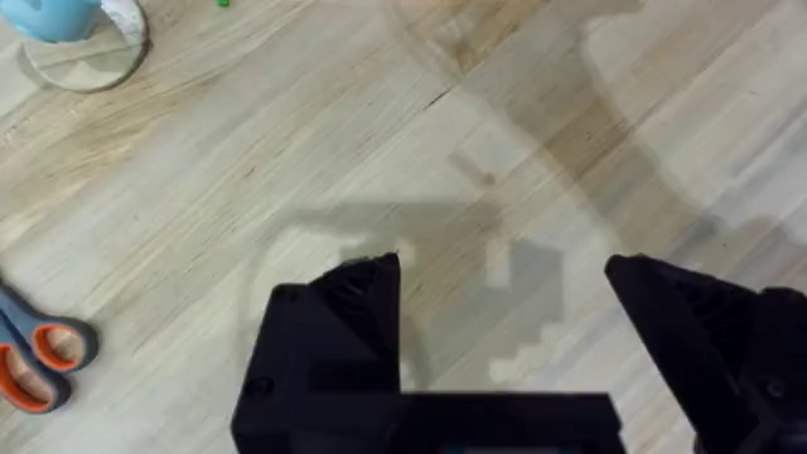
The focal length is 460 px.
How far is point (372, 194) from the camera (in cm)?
39.7
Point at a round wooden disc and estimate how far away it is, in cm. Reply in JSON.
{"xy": [88, 64], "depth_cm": 39.0}
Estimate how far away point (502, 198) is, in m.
0.400
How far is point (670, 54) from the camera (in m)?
0.414
